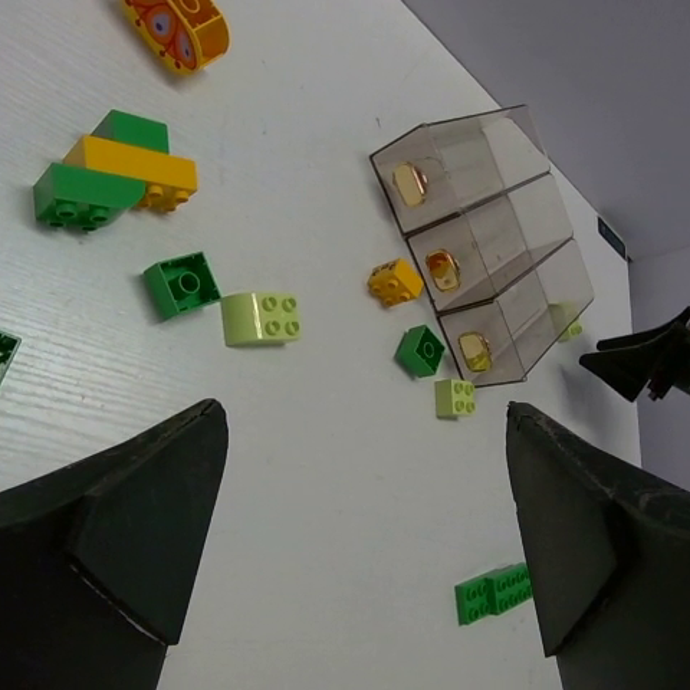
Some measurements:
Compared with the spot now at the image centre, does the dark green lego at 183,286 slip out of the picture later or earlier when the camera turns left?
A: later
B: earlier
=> A
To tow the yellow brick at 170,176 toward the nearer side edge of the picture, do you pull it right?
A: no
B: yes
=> A
